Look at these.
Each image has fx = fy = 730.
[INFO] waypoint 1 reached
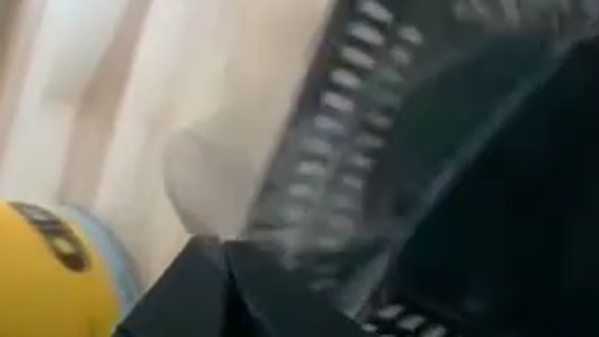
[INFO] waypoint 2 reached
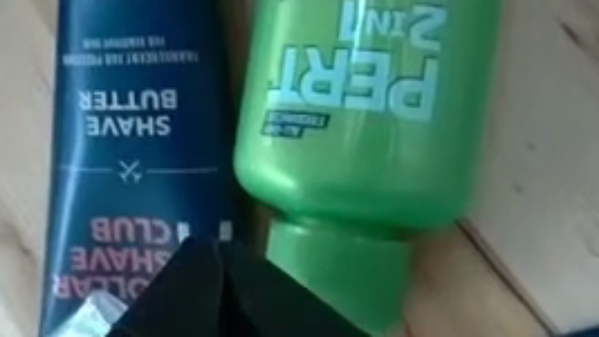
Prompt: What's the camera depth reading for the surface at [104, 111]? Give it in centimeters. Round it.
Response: 13 centimetres

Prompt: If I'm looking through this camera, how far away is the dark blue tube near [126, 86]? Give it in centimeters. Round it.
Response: 12 centimetres

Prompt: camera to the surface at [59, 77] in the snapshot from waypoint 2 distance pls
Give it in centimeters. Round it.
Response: 13 centimetres

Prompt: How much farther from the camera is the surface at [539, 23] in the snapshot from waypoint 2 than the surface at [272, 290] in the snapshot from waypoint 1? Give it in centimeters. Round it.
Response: 5 centimetres

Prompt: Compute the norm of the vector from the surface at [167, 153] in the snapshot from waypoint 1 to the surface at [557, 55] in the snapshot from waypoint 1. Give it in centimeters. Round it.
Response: 14 centimetres

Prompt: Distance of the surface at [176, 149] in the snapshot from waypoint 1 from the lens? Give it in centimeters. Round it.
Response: 28 centimetres

